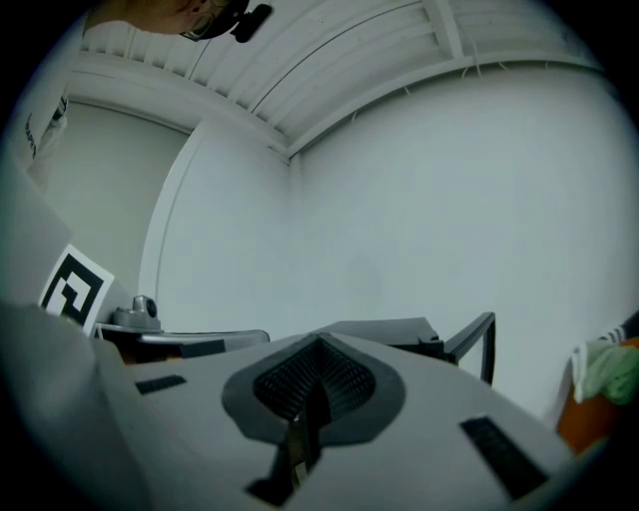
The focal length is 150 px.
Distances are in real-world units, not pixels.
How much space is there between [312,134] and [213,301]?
1.714 m

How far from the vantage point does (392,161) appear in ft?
2.922

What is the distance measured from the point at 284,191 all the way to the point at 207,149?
77.6cm

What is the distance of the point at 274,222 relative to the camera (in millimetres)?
1246

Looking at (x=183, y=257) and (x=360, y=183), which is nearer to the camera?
(x=183, y=257)

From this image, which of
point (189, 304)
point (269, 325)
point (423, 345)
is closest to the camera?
point (423, 345)

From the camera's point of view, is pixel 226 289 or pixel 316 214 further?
pixel 316 214

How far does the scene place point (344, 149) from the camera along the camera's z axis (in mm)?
1169

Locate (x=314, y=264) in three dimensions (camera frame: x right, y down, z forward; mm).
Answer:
(-50, 61, 1148)

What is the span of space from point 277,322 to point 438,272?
110.5cm

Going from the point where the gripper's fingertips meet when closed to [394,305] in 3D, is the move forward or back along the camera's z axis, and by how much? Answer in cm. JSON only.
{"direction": "forward", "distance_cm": 66.8}

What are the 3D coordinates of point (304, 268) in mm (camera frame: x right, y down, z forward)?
(-132, 95, 1197)

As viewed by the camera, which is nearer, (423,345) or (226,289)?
(423,345)

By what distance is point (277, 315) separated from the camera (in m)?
1.083

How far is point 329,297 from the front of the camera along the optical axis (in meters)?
1.020

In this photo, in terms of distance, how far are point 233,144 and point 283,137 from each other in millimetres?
641

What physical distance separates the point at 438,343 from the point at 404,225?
2.456 ft

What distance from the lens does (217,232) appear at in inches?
33.75

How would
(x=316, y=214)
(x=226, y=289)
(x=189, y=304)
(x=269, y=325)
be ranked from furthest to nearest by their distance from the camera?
(x=316, y=214)
(x=269, y=325)
(x=226, y=289)
(x=189, y=304)

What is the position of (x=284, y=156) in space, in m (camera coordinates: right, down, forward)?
(-0.413, -1.146, 1.503)

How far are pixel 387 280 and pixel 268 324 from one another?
863mm

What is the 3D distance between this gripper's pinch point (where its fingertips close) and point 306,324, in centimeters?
109.7

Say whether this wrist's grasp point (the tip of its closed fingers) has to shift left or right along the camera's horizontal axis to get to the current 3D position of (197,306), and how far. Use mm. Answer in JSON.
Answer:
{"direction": "left", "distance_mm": 678}

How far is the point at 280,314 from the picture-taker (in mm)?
1105

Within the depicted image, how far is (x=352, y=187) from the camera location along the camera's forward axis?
1.060 m

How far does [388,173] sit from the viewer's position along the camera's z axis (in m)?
0.902

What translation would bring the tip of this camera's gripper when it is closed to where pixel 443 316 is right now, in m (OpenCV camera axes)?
(0.635, 0.252, 0.507)
